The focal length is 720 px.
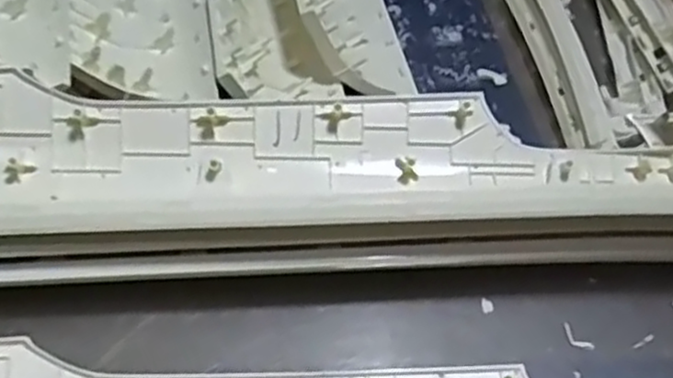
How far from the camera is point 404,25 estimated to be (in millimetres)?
755

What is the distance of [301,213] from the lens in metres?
0.478

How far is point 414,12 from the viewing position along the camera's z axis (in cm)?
77.1

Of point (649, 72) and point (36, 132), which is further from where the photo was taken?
point (649, 72)

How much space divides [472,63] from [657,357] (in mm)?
338

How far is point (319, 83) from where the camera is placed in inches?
26.65

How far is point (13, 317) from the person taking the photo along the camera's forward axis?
51.8 centimetres

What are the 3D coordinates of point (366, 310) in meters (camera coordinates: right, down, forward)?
(0.023, 0.089, 0.518)

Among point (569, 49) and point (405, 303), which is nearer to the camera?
point (405, 303)

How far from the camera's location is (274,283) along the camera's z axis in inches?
20.51

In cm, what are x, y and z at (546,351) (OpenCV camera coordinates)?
(15.1, 11.7, 50.1)

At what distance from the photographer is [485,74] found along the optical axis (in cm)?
71.2

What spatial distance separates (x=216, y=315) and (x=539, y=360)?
0.757 ft

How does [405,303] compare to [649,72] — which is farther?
[649,72]

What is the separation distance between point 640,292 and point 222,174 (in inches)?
12.83

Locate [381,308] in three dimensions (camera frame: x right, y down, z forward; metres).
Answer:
(0.033, 0.088, 0.520)

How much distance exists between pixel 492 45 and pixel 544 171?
10.33 inches

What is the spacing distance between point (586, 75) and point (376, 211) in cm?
28.7

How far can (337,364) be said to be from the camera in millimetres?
493

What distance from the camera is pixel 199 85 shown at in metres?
0.593

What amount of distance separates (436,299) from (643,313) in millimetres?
159
